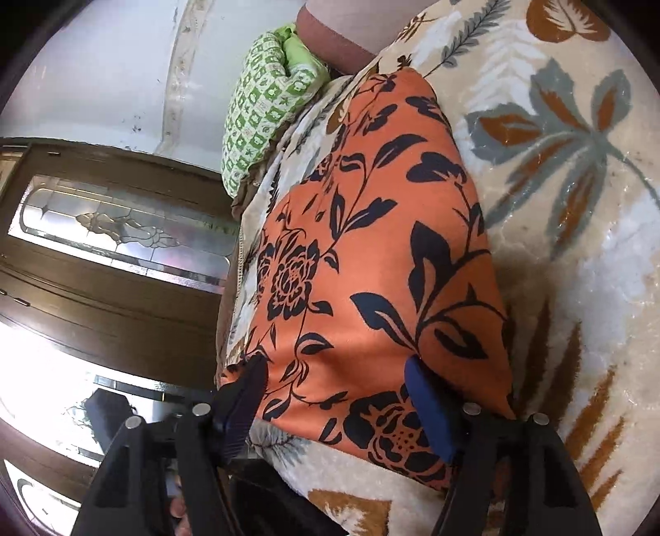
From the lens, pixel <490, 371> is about 3 in away.
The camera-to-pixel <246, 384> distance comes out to 3 in.
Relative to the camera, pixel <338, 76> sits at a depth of 17 in.
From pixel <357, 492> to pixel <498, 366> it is 6 in.
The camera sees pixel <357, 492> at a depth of 6 in.
